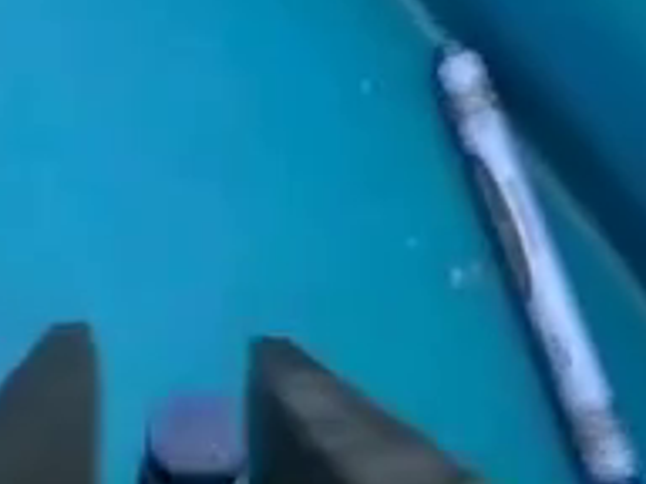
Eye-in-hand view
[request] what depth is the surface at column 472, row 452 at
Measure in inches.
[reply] 7.6 inches
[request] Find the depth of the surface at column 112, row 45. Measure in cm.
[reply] 20.1 centimeters
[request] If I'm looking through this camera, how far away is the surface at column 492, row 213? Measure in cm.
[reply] 20.7 centimeters
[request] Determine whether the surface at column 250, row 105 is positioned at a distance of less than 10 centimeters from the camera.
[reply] no
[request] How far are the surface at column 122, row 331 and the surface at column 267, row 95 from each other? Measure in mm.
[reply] 53 millimeters
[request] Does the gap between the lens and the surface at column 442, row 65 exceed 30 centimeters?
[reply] no
